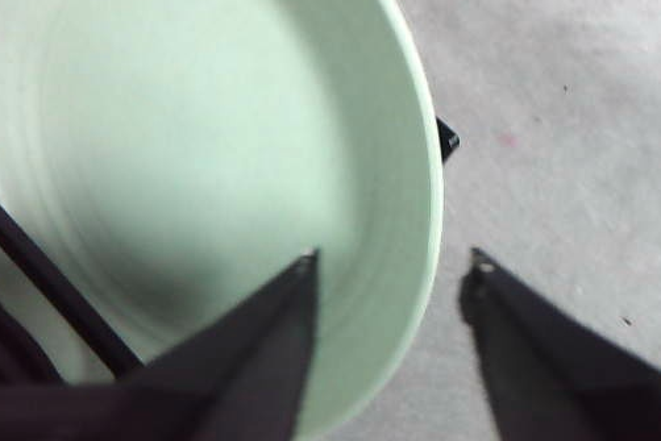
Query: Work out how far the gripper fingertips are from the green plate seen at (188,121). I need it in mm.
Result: 111 mm
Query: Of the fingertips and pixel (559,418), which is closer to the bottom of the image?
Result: pixel (559,418)
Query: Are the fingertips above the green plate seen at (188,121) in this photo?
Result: no
